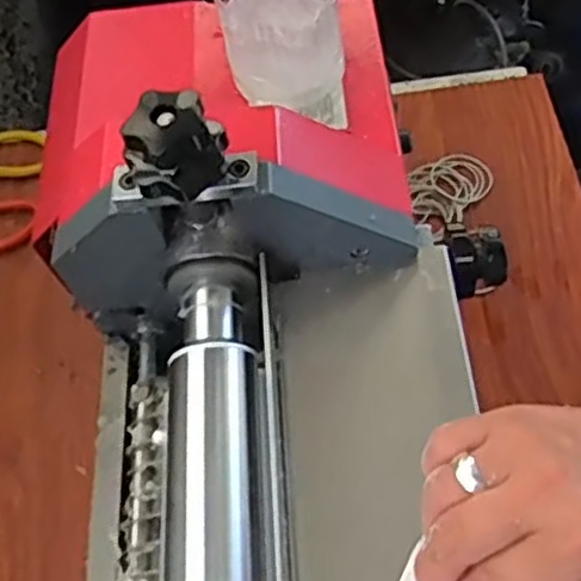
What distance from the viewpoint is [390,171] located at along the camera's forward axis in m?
0.481

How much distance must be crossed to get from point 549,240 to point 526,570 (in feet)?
1.279

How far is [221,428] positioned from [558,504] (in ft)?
0.525

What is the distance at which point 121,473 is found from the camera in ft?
1.570

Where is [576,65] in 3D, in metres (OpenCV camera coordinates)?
(0.455, -0.355, 1.198)

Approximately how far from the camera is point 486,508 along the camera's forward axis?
0.338 m

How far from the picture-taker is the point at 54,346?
67.8 centimetres

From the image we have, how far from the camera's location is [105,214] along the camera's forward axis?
1.334 ft

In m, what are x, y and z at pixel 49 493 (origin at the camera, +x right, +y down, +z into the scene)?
(-0.169, 0.139, 0.638)

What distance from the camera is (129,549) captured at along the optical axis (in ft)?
1.488

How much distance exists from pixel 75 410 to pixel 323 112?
1.009 feet

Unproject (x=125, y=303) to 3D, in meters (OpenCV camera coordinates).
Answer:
(-0.094, 0.004, 0.495)

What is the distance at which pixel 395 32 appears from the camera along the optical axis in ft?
4.013

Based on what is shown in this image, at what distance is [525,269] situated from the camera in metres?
0.657

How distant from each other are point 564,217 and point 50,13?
4.080 ft

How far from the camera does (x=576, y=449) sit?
13.62 inches
